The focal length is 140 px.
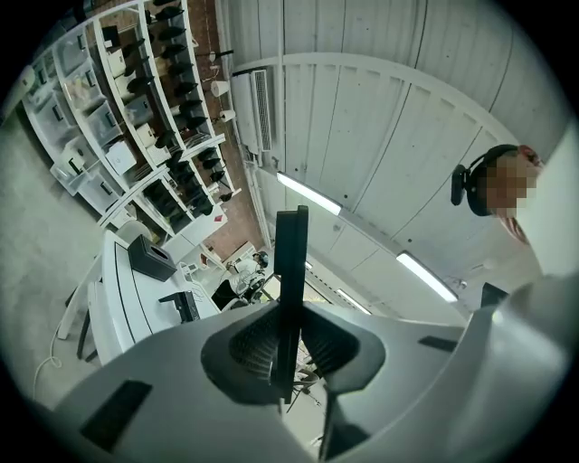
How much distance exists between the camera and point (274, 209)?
13.953 ft

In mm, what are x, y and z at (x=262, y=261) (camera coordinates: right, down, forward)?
(-393, 432, 2027)

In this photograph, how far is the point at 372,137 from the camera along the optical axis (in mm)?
1262

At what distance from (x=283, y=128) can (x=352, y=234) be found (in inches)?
90.21

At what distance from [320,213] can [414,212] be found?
5.730 feet

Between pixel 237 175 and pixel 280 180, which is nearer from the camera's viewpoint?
pixel 280 180

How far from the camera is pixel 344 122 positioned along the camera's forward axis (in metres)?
1.356

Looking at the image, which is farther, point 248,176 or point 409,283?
point 248,176

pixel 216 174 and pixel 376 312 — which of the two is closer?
pixel 216 174

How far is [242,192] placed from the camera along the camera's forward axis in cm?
353.8

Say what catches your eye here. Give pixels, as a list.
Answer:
- handset [289, 261]

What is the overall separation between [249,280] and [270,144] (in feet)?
7.553

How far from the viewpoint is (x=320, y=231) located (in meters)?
3.254

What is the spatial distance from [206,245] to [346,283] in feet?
13.381

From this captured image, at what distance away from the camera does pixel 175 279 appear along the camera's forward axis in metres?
0.642

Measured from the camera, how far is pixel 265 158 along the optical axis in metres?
2.888

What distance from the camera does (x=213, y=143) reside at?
1.627 meters

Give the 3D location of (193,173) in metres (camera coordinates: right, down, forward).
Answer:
(-1.365, -0.863, 1.632)
